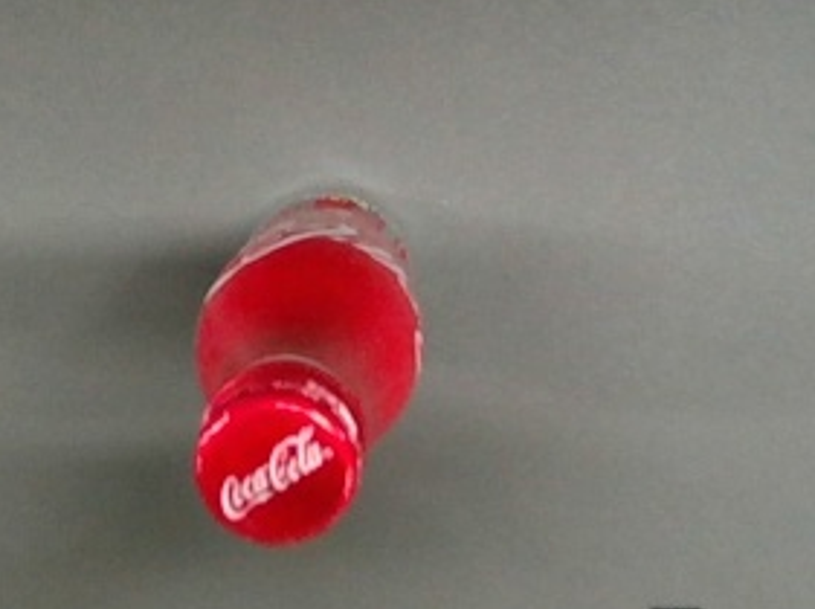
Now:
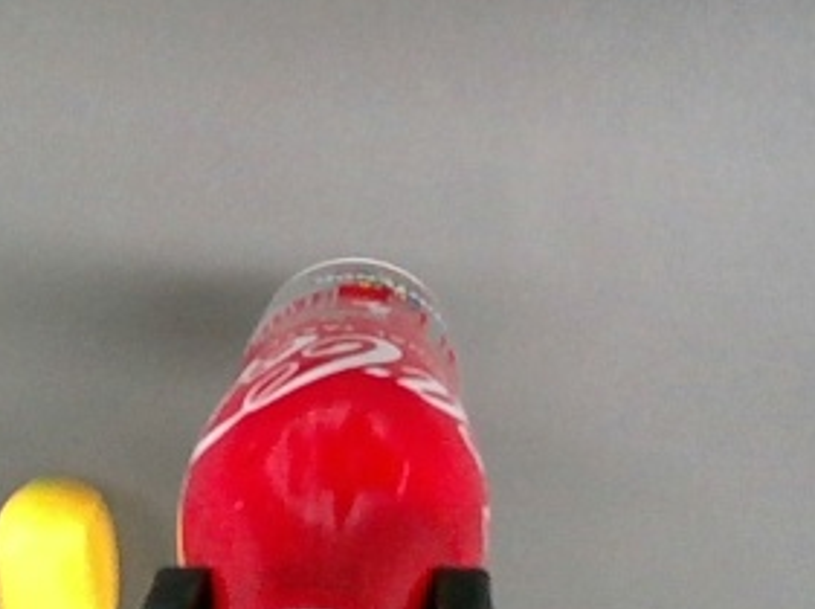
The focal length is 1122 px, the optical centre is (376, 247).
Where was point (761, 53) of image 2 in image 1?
[734, 79]
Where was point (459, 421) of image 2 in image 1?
moved
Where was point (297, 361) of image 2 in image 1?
moved
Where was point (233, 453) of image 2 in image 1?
moved
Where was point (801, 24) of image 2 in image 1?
[783, 37]
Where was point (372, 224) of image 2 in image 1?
hidden
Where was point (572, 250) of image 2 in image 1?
[515, 351]
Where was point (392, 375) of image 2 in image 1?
moved
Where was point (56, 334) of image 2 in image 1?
out of view
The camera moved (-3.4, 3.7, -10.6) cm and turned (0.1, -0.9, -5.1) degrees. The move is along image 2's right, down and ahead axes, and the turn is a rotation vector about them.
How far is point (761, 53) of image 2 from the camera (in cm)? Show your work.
Same point in image 1: (734, 79)
Lens distortion: small
Corrected for the turn = (734, 79) rotated by (-0.1, 0.9, 5.1) degrees = (767, 114)
Disparity in y = 114 - 53 = 61 px
Pixels from centre = 114 - 247 = -133 px
Depth = (focal length * move down - pixels from centre * move ahead) / disparity = (1122 * 3.7 - (-133) * (-10.6)) / 61 = (4151.4 - 1409.8) / 61 = 2741.6 / 61 = 44.9 cm
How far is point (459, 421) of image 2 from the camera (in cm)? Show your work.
Same point in image 1: it moved, so can't triangulate
Estimated depth ~ 18.4 cm
